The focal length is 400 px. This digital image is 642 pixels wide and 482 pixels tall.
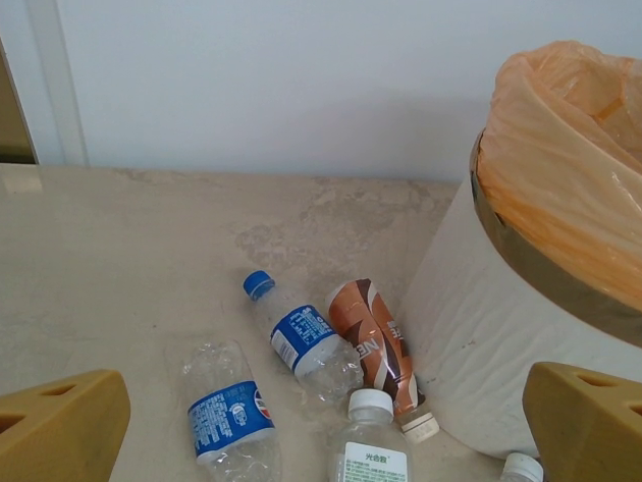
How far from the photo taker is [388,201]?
2.126 feet

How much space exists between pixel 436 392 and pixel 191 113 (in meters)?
0.467

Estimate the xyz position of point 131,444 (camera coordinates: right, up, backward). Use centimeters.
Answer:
(-15.5, -16.7, -32.2)

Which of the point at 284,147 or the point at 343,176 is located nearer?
the point at 284,147

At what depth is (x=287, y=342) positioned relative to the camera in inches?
14.64

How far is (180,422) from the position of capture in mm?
342

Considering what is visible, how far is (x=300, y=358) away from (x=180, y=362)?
0.117m

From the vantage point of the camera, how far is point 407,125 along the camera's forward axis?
0.642 m

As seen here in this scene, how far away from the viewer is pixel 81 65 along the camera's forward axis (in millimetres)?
476

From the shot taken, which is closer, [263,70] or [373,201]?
[263,70]

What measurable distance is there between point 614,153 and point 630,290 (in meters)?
0.076

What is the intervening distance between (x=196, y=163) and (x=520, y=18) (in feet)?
1.685

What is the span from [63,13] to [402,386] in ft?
1.758

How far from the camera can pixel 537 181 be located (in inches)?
9.40

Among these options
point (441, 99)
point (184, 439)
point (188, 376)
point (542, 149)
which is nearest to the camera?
point (542, 149)

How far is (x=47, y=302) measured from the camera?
1.278 feet

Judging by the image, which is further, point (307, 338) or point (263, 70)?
point (263, 70)

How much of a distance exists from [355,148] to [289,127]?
0.383ft

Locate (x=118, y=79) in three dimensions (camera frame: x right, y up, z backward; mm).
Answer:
(-257, 205, -498)

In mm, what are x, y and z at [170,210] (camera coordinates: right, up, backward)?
(-197, 40, -519)

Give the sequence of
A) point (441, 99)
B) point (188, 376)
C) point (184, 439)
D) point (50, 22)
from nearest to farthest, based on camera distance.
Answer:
point (184, 439) → point (188, 376) → point (50, 22) → point (441, 99)

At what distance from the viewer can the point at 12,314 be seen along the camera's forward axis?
373 mm

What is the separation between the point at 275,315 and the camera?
0.393 m
